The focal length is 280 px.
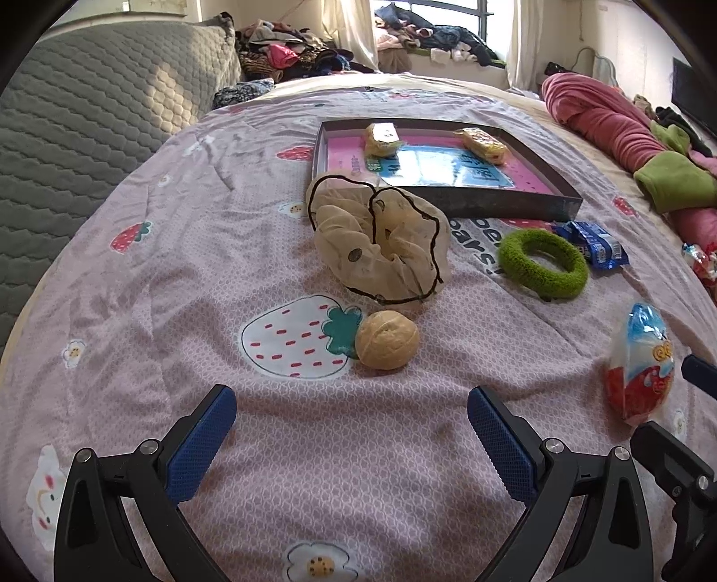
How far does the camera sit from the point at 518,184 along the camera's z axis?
0.280m

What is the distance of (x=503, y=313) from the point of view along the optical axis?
164 millimetres

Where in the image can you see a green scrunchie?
(542,264)

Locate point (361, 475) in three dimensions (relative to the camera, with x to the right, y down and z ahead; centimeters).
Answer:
(0.3, 7.6, 10.9)

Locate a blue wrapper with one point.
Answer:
(591, 244)

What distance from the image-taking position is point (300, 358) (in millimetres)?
154

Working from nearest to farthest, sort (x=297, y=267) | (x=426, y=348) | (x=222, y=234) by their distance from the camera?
(x=426, y=348)
(x=297, y=267)
(x=222, y=234)

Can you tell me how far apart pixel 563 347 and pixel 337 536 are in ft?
0.551

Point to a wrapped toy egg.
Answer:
(638, 366)

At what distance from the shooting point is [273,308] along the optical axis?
17.4cm

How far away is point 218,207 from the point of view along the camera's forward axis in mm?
262

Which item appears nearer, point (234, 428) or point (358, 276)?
point (234, 428)

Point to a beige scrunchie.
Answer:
(381, 237)

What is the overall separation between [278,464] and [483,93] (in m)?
1.368

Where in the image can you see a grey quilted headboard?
(90, 112)

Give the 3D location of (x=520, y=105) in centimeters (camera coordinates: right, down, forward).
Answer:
(65.4, -79.4, 72.4)

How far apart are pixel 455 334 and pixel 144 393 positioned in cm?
20.0

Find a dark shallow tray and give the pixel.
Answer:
(506, 204)

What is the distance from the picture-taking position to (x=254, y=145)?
37.7 centimetres

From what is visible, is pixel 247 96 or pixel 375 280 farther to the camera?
pixel 247 96

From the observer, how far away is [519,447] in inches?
2.67

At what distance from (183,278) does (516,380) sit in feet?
0.808

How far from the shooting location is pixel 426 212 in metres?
0.171
